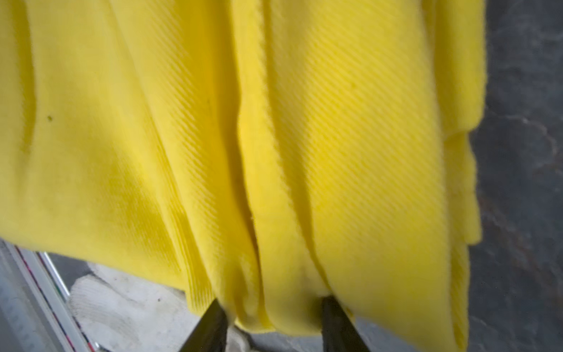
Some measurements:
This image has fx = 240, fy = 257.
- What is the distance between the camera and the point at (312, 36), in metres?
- 0.062m
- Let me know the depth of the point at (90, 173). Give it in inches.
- 3.5in
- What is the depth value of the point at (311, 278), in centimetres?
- 8.0cm
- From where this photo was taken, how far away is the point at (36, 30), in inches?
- 3.3in
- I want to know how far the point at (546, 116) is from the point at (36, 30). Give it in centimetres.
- 18.0cm
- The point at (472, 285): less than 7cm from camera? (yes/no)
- No
